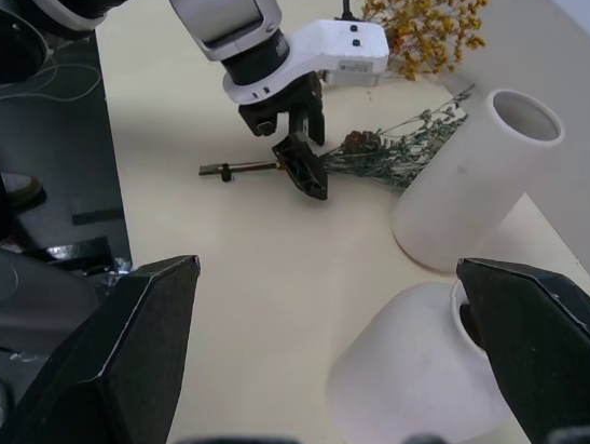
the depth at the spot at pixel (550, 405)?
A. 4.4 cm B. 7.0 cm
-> B. 7.0 cm
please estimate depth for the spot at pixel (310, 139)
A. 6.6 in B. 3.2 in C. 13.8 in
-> C. 13.8 in
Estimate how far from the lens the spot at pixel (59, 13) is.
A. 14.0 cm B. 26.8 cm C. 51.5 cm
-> B. 26.8 cm
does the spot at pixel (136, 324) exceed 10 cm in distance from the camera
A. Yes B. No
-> B. No
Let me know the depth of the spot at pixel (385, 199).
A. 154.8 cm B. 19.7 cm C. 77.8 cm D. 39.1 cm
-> D. 39.1 cm
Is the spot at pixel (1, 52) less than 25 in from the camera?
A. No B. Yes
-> B. Yes
